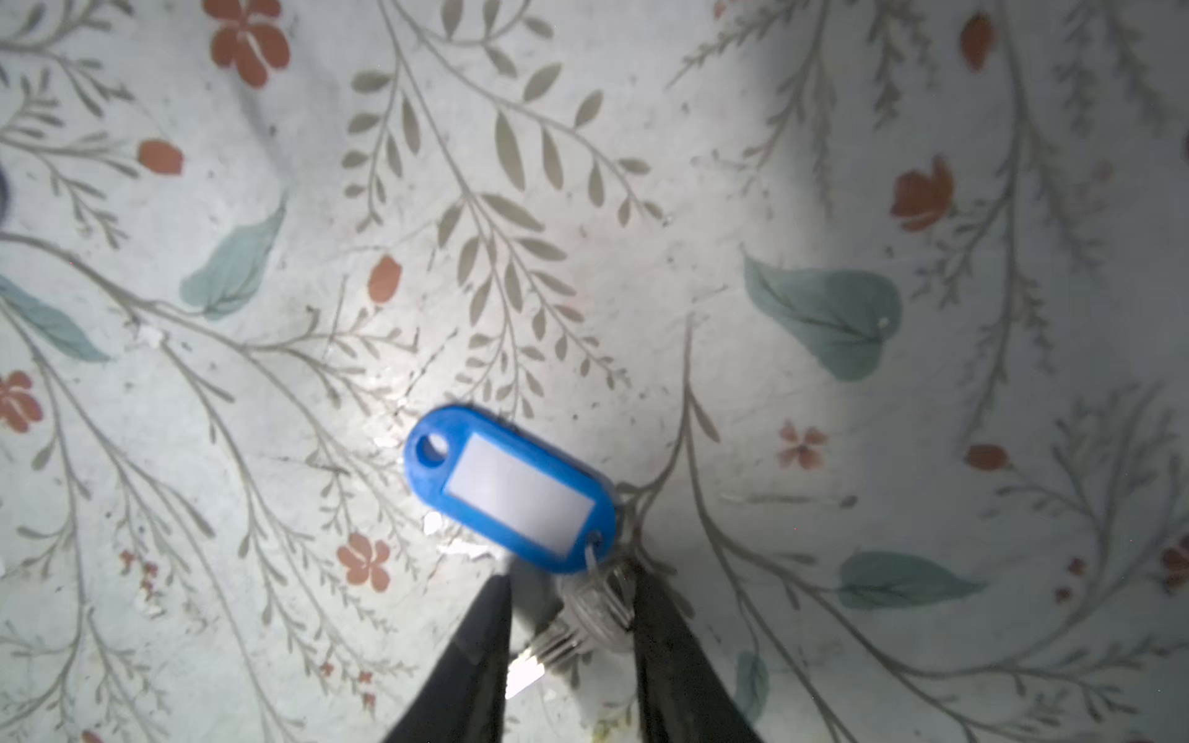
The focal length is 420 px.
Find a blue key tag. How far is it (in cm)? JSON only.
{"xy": [485, 475], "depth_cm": 9.1}
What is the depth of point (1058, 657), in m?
0.095
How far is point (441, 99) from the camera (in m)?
0.078
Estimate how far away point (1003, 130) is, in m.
0.075
